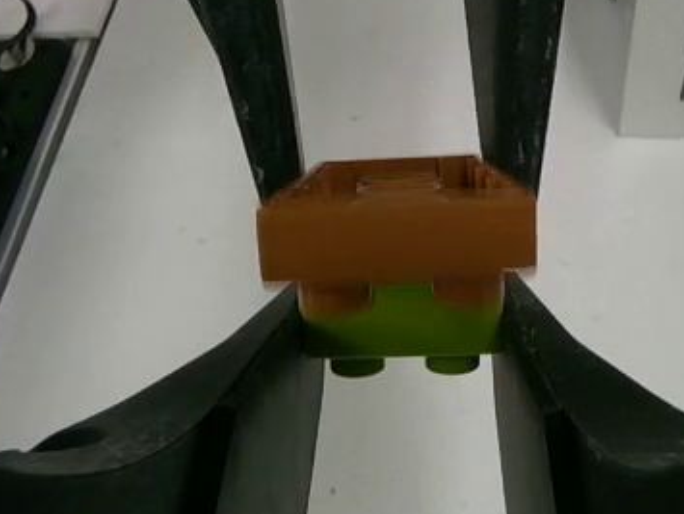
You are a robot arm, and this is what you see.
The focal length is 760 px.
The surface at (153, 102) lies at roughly 51.2 cm from the camera.
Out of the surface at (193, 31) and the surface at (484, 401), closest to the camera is the surface at (484, 401).
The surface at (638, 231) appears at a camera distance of 39.3 cm.
